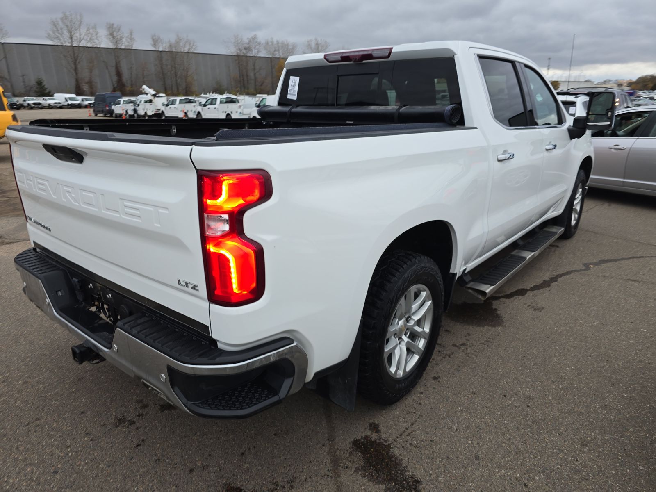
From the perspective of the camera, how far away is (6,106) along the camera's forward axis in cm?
1230

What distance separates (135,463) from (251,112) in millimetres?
27381

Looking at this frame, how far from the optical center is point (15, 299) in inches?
159

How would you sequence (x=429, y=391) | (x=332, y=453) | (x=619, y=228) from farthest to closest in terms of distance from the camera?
1. (x=619, y=228)
2. (x=429, y=391)
3. (x=332, y=453)

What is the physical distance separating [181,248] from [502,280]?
2.56 m

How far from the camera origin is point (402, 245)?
2.78 meters

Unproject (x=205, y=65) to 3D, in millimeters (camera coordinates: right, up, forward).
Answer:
(-21452, 31479, 79375)

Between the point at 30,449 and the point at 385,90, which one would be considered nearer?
the point at 30,449

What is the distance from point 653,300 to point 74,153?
178 inches

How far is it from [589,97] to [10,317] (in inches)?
217

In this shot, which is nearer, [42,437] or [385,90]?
[42,437]

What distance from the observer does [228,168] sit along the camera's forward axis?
1532mm

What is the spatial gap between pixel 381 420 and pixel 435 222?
1.16m

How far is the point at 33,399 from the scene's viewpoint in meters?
2.69

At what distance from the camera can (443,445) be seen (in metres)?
2.33

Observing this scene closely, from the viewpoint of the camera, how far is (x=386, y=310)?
2.23m

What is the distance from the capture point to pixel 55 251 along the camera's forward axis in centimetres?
252

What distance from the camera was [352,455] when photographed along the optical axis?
2275mm

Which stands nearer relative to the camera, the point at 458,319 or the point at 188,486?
the point at 188,486

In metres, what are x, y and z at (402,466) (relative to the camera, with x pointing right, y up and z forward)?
(0.36, -1.07, 2.20)

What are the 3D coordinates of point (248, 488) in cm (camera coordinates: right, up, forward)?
(-36, -111, 208)

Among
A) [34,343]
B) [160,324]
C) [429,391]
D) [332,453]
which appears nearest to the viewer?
[160,324]

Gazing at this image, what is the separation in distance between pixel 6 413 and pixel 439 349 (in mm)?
2710
